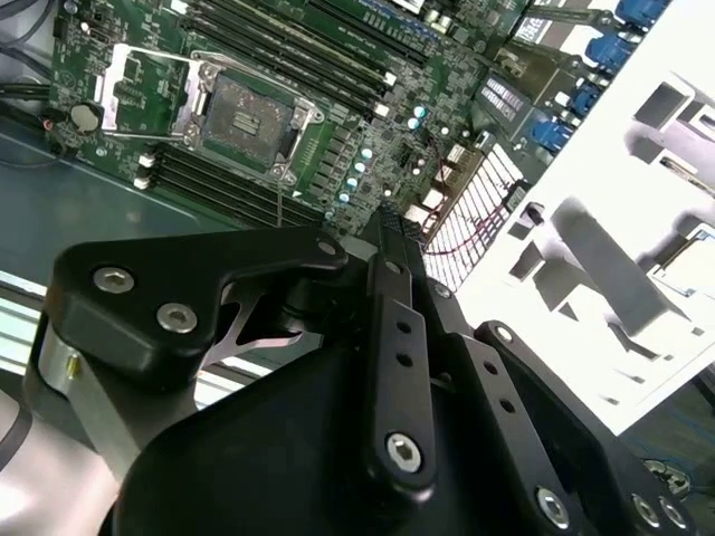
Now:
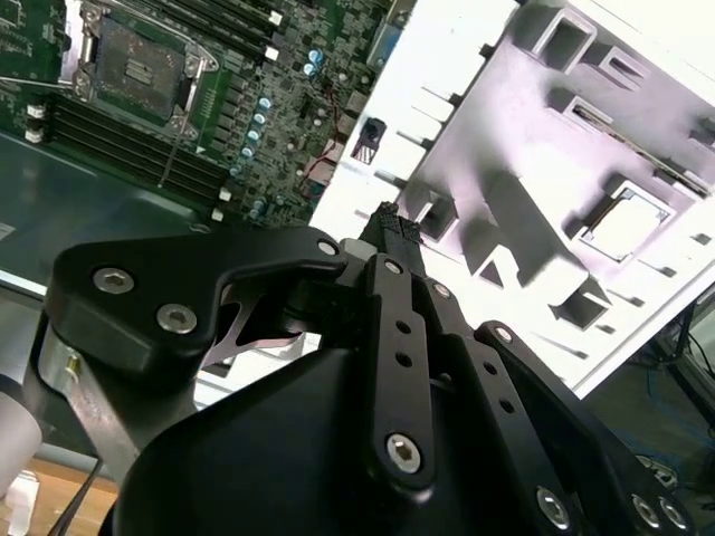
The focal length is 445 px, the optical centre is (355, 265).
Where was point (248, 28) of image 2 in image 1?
[356, 84]
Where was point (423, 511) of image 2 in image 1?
on the gripper
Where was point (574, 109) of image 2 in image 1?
[661, 161]
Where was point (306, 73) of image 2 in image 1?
[409, 126]
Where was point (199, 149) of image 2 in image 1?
[295, 193]
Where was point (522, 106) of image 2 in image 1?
[606, 155]
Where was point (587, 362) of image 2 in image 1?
[643, 386]
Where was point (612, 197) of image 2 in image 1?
[687, 238]
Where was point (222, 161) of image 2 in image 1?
[317, 204]
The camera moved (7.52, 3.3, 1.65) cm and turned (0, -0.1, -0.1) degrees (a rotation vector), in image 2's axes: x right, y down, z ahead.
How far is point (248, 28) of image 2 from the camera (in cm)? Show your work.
Match in image 1: (356, 84)
Lens distortion: small
Corrected for the turn = (356, 84) rotated by (0, 0.1, 0.1) degrees = (357, 84)
Parallax in x = 357 − 248 = 109 px
Pixels from centre = 357 − 355 = 2 px
Depth = (focal length × move right − pixels from centre × move ahead) ÷ parallax = (445 × 7.52 − 2 × 1.65) ÷ 109 = (3346.4 − 3.3) ÷ 109 = 3343.1 ÷ 109 = 30.7 cm
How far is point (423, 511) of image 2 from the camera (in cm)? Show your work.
Match in image 1: it moves with the camera, so can't triangulate
Depth by eye ≈ 6.3 cm
